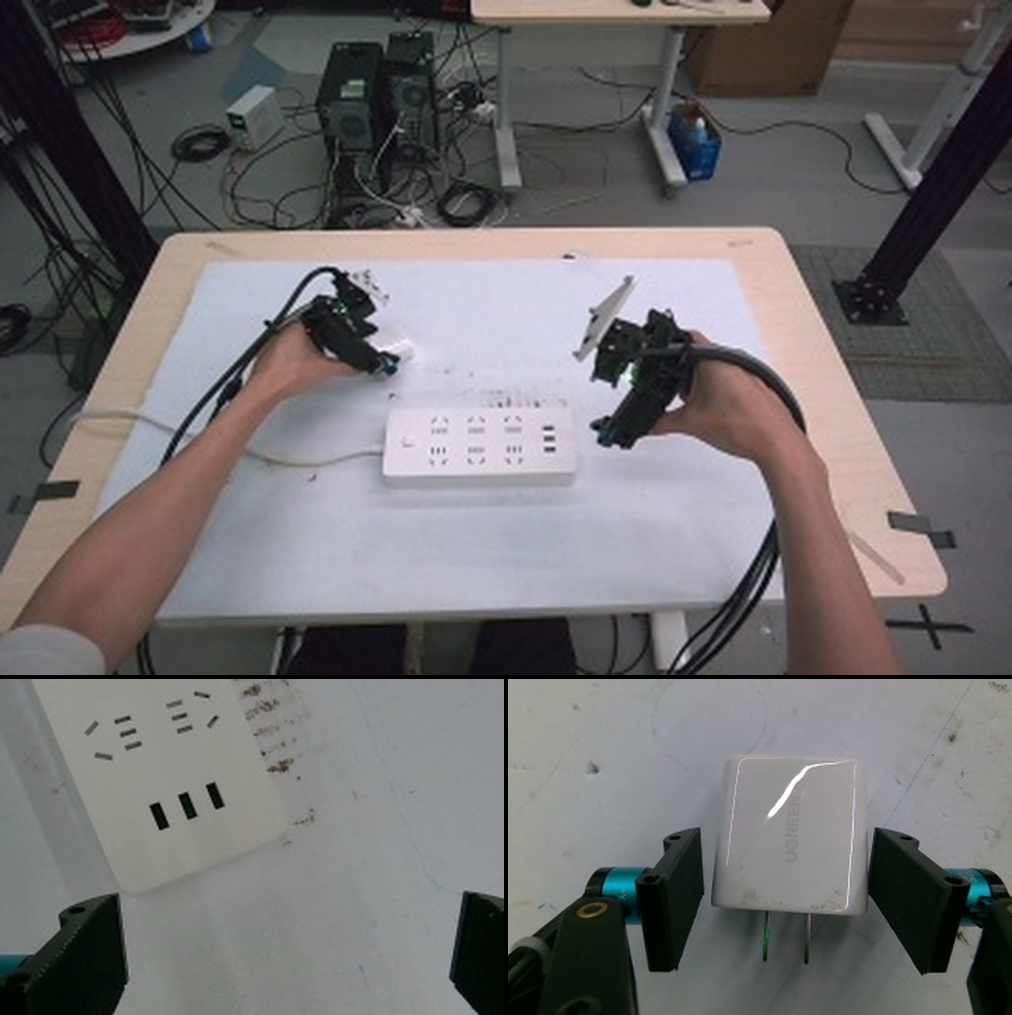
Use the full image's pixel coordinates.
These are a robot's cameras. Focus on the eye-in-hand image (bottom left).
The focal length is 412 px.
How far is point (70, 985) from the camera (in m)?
0.075
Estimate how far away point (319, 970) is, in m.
0.228
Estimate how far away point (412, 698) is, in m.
0.252
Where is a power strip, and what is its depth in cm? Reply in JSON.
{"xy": [167, 777], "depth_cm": 18.7}
